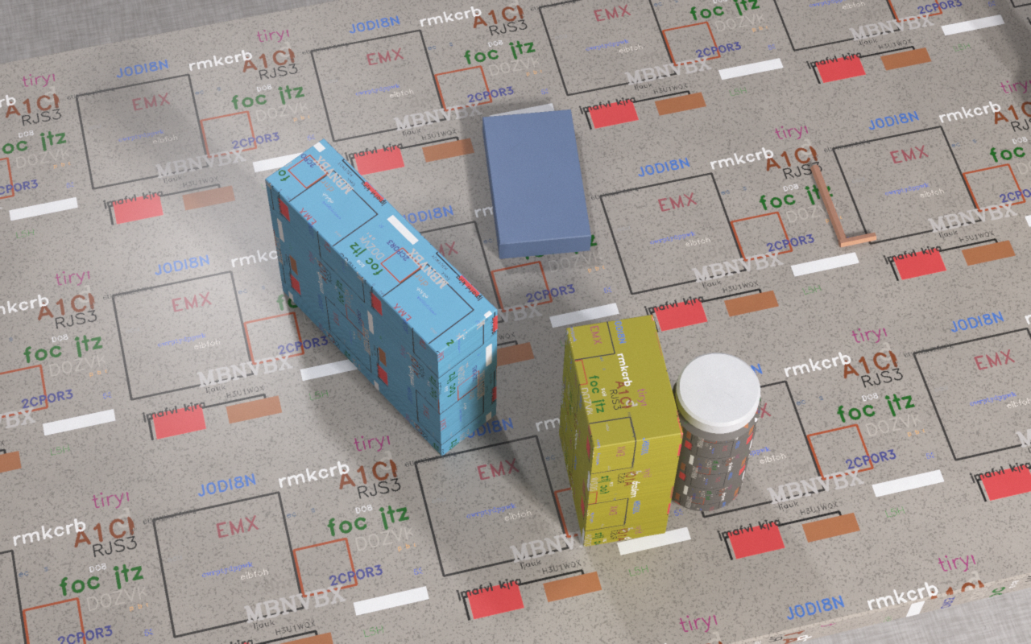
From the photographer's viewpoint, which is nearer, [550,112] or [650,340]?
[650,340]

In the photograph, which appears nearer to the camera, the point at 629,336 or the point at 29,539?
the point at 629,336

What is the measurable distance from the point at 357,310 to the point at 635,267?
26.4 centimetres

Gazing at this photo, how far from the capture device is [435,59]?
1846mm

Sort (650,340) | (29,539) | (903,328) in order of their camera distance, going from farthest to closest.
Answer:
(903,328) → (29,539) → (650,340)

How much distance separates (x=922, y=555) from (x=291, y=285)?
0.540m

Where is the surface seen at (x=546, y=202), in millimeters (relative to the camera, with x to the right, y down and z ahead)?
(26, -99, 1744)

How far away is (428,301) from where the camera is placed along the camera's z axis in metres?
1.532

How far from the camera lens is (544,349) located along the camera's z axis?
170.2cm

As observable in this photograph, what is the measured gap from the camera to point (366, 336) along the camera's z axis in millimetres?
1618

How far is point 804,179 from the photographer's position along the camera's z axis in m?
1.788

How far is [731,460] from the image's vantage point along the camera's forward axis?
155.5cm

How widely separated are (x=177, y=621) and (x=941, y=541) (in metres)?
0.584

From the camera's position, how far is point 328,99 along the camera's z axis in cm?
182.3

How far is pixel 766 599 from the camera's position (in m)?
1.597

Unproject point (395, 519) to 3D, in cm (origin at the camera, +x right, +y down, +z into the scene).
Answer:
(-9.3, 15.2, 162.6)

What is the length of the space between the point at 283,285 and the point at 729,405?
0.405 m
